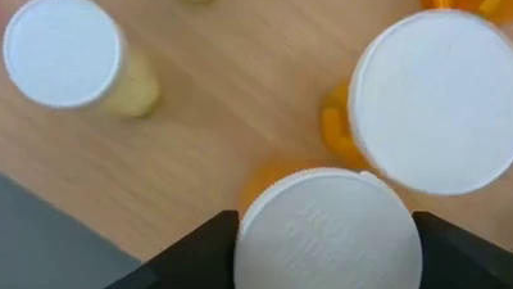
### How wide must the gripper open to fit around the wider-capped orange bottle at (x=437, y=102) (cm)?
3.8cm

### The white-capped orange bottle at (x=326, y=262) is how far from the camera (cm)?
9.0cm

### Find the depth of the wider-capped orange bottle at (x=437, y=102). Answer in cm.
8.1cm

